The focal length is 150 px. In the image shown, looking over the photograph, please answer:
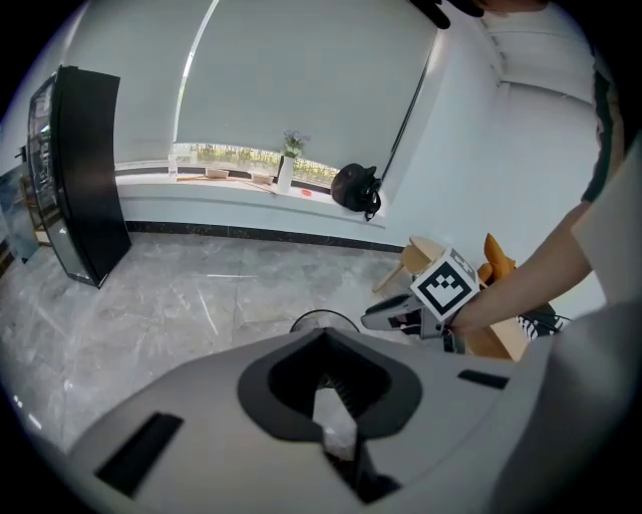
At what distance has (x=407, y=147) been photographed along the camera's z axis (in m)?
1.07

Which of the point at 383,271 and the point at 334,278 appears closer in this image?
the point at 334,278

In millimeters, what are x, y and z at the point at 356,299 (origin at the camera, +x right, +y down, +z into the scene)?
(227, 285, 944)

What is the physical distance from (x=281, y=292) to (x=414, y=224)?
1556 millimetres

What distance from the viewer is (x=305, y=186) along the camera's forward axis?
1272 mm

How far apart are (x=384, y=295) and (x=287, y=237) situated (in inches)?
34.71

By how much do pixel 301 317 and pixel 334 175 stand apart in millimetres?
1243

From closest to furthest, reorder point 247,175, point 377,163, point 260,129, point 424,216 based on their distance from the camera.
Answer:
point 260,129, point 247,175, point 377,163, point 424,216

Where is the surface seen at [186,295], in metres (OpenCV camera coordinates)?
(-0.677, 0.201, 0.598)

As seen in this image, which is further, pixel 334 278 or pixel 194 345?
pixel 334 278

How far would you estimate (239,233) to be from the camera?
1068 millimetres

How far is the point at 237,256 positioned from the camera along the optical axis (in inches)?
36.82

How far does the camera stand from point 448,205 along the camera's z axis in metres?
1.48

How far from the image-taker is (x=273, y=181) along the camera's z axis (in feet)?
3.83

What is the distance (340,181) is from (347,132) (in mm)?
423

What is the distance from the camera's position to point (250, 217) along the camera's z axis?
101.8 cm

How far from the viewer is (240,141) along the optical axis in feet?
2.80
